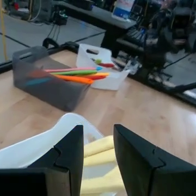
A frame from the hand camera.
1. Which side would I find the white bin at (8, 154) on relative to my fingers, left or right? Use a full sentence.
In this image, the white bin at (8, 154) sits on the gripper's left.
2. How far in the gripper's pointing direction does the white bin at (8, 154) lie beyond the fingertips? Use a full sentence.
The remaining forward travel before the fingers are even with the white bin at (8, 154) is 0.102 m.
